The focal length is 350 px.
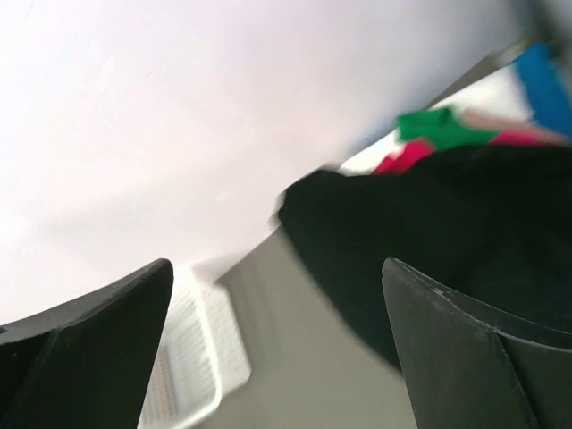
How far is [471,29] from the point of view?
0.386 meters

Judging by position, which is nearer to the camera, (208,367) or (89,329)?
(89,329)

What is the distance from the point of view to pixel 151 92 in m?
0.341

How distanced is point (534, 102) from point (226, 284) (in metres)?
0.621

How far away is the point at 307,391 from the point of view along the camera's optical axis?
574mm

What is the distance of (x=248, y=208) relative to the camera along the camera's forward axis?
0.580 meters

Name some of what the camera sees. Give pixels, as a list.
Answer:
- black shirt (447, 232)

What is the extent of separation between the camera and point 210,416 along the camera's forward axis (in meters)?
0.750

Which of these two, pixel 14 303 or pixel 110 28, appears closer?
pixel 110 28

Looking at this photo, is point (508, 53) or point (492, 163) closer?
point (492, 163)

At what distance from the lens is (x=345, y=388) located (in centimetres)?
52.6

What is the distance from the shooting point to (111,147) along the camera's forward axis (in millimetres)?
384

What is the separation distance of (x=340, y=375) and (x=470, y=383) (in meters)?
0.500

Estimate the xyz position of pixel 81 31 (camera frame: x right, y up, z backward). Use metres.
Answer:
(-0.162, 0.147, -0.274)

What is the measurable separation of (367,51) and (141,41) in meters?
0.227

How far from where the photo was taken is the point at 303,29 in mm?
331

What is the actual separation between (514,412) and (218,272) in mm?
721

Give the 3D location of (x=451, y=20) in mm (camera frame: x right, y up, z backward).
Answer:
(176, 210, -368)
